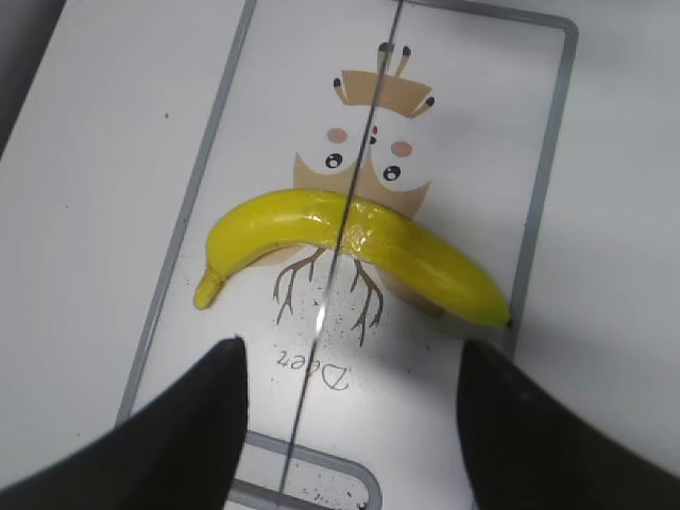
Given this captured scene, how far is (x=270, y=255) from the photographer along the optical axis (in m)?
0.328

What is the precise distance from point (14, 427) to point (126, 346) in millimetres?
88

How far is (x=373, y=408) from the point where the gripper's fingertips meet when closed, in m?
0.201

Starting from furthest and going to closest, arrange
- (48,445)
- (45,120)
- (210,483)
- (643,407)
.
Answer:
1. (45,120)
2. (48,445)
3. (643,407)
4. (210,483)

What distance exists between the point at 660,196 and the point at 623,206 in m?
0.023

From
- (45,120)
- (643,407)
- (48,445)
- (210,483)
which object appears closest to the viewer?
(210,483)

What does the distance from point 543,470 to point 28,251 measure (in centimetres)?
36.6

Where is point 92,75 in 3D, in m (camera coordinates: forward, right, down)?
(0.367, -0.175, -0.114)

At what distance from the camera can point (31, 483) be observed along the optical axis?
0.065 m

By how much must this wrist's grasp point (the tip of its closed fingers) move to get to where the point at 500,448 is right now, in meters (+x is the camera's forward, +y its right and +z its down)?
(-0.024, 0.026, 0.006)

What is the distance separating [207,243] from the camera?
31.1 centimetres

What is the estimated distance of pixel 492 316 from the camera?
286 millimetres

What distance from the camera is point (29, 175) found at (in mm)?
360

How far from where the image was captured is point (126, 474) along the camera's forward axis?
0.067 meters

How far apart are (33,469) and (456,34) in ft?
1.272

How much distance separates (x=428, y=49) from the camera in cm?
34.4

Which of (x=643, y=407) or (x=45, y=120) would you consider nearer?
(x=643, y=407)

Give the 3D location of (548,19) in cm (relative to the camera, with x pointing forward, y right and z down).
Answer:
(34.0, 13.3, -14.2)

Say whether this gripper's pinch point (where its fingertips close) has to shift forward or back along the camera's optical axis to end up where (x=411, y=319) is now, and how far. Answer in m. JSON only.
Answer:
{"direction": "forward", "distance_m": 0.194}

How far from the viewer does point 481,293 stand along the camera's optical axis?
28.5cm

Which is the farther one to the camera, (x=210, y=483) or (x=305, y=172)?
(x=305, y=172)

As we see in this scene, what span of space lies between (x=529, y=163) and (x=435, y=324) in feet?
0.383

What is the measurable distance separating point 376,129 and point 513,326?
14.9 cm

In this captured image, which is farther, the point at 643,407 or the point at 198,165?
the point at 198,165

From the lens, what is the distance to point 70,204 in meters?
0.354

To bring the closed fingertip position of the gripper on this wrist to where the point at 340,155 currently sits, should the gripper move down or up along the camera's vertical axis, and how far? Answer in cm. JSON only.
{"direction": "up", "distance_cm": 8.6}

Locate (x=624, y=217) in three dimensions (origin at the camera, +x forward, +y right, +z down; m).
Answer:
(0.317, 0.169, -0.013)
